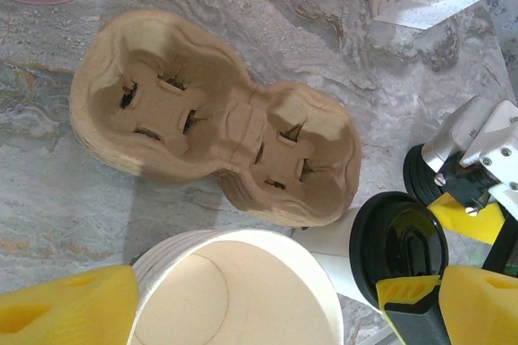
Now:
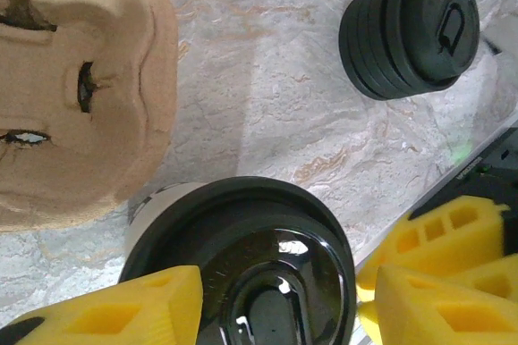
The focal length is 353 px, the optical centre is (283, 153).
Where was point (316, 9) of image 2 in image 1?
[392, 149]
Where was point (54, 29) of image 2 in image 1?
[296, 141]
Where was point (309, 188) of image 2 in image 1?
hidden
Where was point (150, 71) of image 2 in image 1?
[350, 167]
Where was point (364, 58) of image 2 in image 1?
[420, 181]
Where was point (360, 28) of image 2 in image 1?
[419, 164]
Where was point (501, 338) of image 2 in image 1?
on the gripper
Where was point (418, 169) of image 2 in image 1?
hidden
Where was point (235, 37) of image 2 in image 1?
hidden
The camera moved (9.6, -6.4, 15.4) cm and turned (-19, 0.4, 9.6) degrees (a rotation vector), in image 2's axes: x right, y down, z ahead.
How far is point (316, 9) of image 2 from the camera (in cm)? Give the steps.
In image 1: (392, 149)
Lens distortion: small
Without the rotation = (392, 149) rotated by (19, -0.4, -9.6) degrees = (384, 8)
Parallax in x = 384 - 316 = 68 px
Pixels from centre = 384 - 283 = 101 px
Depth = (focal length · move right - pixels from centre · move ahead) / parallax = (353 · 9.6 - 101 · 15.4) / 68 = (3388.8 - 1555.4) / 68 = 1833.4 / 68 = 27.0 cm
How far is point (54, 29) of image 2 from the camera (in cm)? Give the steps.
In image 1: (296, 141)
Lens distortion: small
Without the rotation = (296, 141) rotated by (19, -0.4, -9.6) degrees = (282, 16)
Parallax in x = 282 - 54 = 228 px
Pixels from centre = 282 - 283 = -1 px
Depth = (focal length · move right - pixels from centre · move ahead) / parallax = (353 · 9.6 - (-1) · 15.4) / 228 = (3388.8 - (-15.4)) / 228 = 3404.2 / 228 = 14.9 cm
